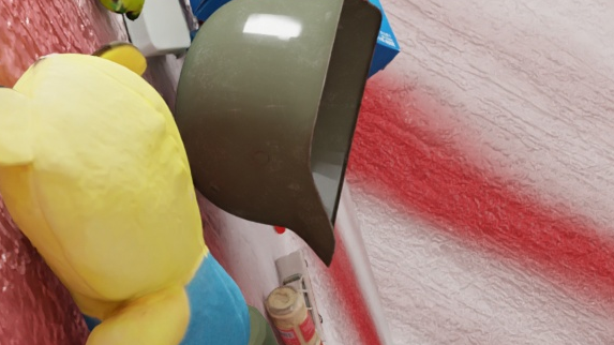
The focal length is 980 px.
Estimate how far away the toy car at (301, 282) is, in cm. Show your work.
Edges: (297, 250), (321, 334)
Physical size ≈ 10.2 cm
Size in the image = √((321 − 297)² + (334 − 250)²) = 87 px
Depth = focal length × physical size ÷ size in the image = 980 × 10.2 ÷ 87 = 114.9 cm
